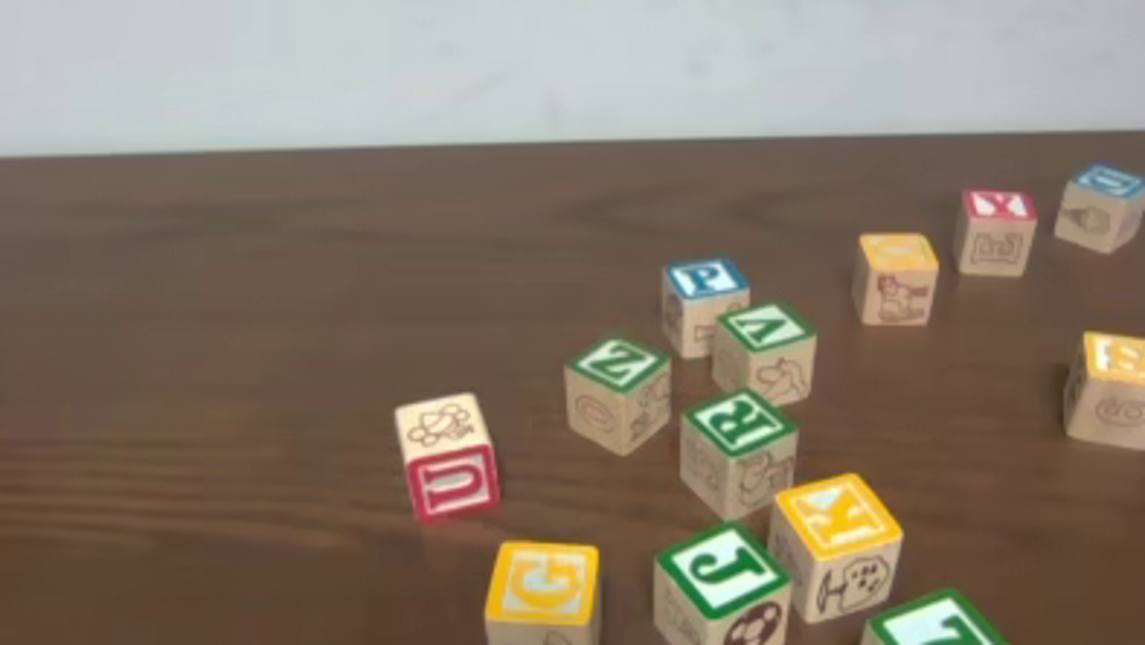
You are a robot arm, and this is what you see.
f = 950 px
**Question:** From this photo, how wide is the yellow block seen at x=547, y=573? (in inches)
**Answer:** 1.2 inches

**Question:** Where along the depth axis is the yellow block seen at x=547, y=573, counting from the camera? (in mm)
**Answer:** 276 millimetres

